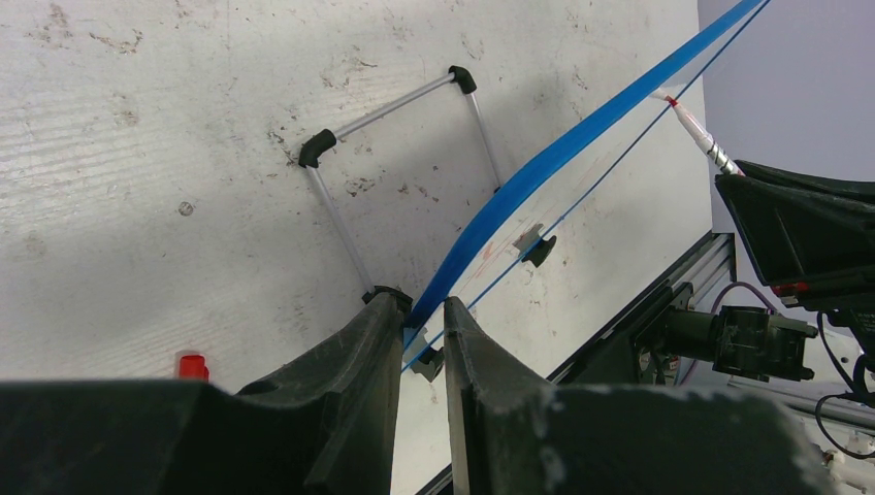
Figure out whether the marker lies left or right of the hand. Right
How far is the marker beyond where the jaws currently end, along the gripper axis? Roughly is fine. ~17 cm
